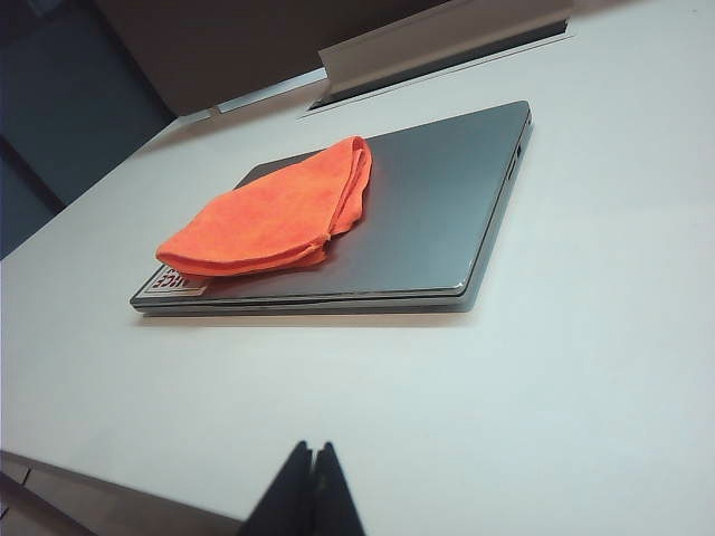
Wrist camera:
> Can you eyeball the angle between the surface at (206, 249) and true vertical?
69 degrees
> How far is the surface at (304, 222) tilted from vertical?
89 degrees
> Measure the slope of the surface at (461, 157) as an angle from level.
1 degree
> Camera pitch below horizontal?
32 degrees
